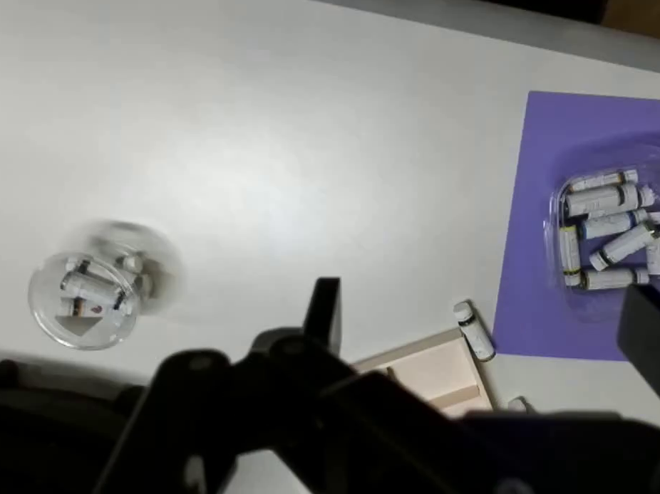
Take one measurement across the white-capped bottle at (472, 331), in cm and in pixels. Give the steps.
Physical size ~ 8.1 cm
Edge pixels: (458, 303), (488, 360)
Size in pixels = sqrt((488 - 458)**2 + (360 - 303)**2) = 64 px
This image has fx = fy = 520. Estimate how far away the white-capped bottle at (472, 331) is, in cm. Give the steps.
Distance = focal length * physical size / size in pixels = 520 * 8.1 / 64 = 65.8 cm
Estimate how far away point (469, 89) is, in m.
0.579
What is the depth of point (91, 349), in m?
0.615
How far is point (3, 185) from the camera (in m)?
0.606
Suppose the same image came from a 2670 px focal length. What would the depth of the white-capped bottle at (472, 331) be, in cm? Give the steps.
Distance = focal length * physical size / size in pixels = 2670 * 8.1 / 64 = 337.9 cm
